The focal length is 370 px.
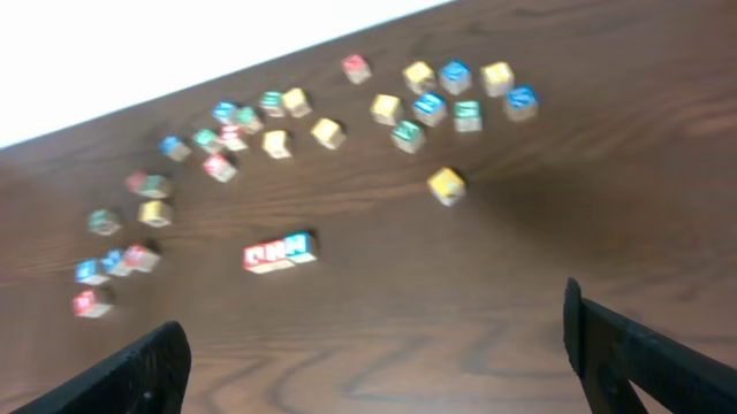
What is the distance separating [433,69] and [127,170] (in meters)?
0.584

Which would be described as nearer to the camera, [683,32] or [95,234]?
[683,32]

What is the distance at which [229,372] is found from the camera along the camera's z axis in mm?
478

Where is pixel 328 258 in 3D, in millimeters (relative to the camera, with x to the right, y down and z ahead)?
(-48, 71, 504)

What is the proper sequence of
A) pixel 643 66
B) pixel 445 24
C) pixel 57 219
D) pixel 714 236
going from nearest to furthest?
pixel 714 236 → pixel 643 66 → pixel 445 24 → pixel 57 219

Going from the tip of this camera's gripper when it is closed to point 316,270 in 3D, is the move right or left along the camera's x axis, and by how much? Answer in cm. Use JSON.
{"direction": "left", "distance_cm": 6.5}

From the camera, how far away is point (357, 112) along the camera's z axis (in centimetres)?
59.4

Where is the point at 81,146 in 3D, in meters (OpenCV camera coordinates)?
(-0.591, -0.123, 0.771)

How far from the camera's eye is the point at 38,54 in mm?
665

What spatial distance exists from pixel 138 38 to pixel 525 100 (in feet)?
2.130

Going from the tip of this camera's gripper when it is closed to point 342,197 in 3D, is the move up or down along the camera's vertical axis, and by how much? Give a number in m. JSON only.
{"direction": "up", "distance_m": 0.047}

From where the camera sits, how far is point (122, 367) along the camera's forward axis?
0.072 metres

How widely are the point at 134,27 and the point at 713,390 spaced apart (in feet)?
2.625

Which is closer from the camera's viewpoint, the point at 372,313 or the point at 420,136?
the point at 372,313

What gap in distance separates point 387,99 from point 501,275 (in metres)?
0.290

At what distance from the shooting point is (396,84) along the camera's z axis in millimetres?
595

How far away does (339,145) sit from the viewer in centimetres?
57.7

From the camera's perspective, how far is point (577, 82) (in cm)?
50.7

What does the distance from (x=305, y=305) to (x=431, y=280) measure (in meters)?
0.166

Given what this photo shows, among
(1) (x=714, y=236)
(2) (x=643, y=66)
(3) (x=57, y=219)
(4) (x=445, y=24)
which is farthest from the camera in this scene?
(3) (x=57, y=219)

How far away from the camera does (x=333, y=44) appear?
677mm

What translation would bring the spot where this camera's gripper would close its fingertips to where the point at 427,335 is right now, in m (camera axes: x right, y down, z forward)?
(0.073, 0.115, 0.334)

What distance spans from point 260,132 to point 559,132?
1.500 ft

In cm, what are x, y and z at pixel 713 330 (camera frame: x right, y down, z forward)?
(33.5, 12.1, 35.6)

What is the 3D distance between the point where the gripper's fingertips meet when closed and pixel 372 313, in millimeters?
376

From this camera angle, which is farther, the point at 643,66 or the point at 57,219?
the point at 57,219

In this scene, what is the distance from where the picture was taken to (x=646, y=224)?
0.410m
